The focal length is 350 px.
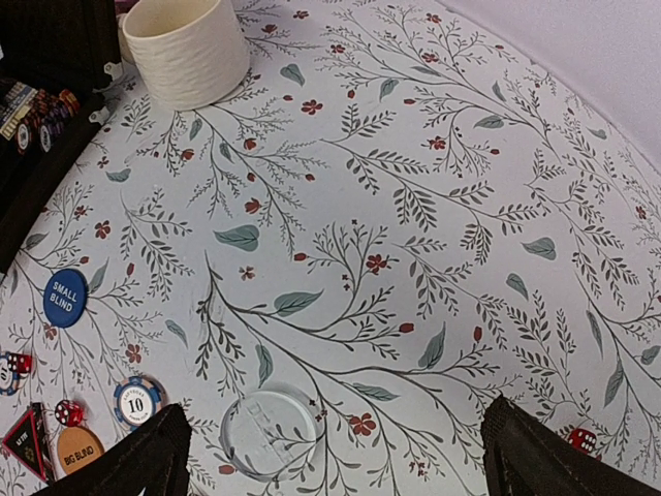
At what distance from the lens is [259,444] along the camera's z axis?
0.194 m

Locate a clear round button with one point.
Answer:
[271,429]

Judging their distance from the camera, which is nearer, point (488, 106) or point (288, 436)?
point (288, 436)

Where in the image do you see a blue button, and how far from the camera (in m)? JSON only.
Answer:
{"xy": [65, 297], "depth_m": 0.222}

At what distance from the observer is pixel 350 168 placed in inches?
10.19

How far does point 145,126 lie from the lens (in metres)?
0.277

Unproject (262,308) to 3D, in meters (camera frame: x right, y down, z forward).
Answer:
(-0.045, 0.041, 0.226)

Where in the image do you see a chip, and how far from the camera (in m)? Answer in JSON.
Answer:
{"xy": [137, 401], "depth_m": 0.197}

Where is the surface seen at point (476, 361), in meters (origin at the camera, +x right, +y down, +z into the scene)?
(0.097, 0.077, 0.213)

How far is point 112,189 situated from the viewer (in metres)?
0.256

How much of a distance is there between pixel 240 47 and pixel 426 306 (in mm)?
256

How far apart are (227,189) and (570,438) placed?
31.7cm

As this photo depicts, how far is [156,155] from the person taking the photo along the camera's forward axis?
266 mm

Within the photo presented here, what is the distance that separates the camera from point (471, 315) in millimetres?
223

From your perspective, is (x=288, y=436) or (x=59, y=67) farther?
(x=59, y=67)

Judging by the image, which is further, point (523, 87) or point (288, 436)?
point (523, 87)

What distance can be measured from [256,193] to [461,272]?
15.7 centimetres

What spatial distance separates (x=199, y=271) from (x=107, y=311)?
0.268ft

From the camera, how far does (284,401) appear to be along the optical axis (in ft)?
0.666

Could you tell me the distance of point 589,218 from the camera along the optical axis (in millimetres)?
247
